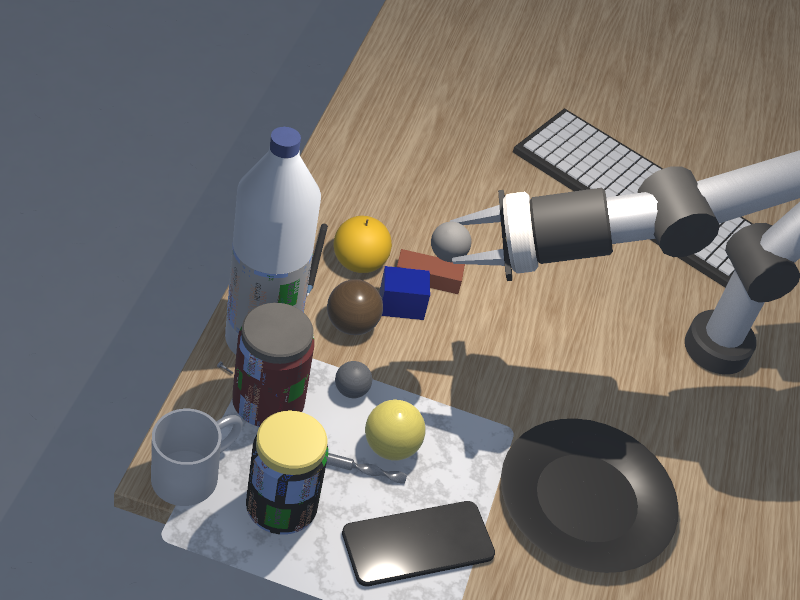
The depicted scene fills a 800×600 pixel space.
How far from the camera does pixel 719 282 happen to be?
1678mm

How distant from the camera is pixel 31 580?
2.14 meters

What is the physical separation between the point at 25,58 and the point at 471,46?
149.3cm

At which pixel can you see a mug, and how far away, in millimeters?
(189, 445), 1362 millimeters

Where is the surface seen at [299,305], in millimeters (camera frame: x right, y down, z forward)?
(-113, 6, 1423)

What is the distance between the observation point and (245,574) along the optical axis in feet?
7.24

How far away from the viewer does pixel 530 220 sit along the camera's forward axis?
1.28 metres

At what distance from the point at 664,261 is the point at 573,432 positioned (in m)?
0.35

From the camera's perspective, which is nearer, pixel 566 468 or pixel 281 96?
pixel 566 468

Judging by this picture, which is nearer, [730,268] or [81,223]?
[730,268]

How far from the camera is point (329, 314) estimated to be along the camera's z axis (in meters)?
1.50

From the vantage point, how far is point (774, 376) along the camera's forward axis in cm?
158.5

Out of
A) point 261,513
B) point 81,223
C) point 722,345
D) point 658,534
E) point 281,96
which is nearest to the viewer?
point 261,513

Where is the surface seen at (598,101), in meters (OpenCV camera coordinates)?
(0.299, -0.299, 1.908)

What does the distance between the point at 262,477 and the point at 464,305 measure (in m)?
0.43

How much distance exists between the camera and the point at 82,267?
262.2 cm

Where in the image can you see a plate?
(589, 495)

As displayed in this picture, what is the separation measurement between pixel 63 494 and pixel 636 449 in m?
1.20

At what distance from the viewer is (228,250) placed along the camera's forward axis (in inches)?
107.05
